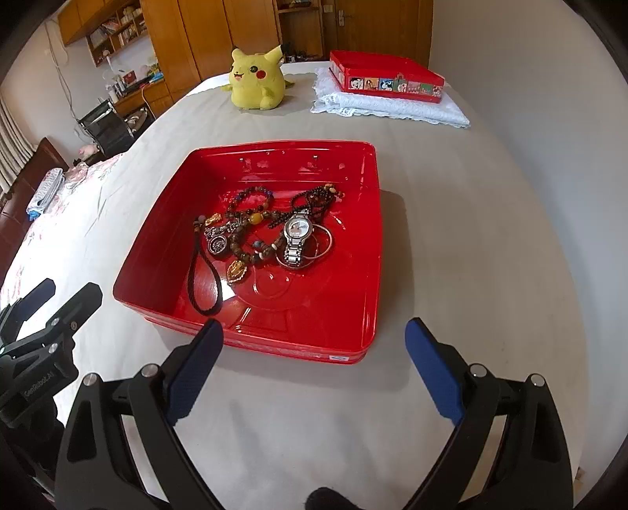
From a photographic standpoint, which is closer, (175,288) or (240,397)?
(240,397)

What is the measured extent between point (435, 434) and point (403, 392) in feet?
0.187

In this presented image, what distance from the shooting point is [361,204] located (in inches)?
11.58

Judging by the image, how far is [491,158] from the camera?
0.349 meters

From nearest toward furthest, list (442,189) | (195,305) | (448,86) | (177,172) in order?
1. (195,305)
2. (177,172)
3. (442,189)
4. (448,86)

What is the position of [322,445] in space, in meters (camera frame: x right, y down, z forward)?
(0.006, 0.164, 0.162)

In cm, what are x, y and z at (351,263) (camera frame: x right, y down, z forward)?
(3.8, 0.7, 25.3)

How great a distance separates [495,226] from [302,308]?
282mm

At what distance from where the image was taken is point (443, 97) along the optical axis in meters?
0.442

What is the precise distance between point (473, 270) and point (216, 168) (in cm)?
36.5

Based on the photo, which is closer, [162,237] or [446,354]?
[446,354]

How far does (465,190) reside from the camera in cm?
30.1

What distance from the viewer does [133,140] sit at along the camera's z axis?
150.0cm

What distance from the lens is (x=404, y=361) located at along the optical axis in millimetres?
195

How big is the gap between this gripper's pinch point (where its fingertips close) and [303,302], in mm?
107

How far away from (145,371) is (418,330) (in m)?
0.113

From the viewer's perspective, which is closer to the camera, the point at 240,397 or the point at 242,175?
the point at 240,397

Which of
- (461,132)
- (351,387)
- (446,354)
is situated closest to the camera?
(446,354)

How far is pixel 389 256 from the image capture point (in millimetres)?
253

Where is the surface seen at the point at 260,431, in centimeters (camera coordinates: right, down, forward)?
(-4.9, 15.8, 17.1)

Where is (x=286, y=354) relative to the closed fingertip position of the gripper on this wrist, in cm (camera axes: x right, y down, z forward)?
(-2.6, 4.8, 6.6)

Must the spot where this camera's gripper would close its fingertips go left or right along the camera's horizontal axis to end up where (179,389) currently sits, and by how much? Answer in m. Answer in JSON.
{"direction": "left", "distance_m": 0.049}

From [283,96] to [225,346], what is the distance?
57.1 cm

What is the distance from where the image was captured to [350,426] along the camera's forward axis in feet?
0.557

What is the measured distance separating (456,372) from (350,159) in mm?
265

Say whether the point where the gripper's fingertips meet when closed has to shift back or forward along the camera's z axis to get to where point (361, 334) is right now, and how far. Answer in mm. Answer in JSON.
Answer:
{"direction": "forward", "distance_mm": 85}

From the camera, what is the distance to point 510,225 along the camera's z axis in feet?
0.870
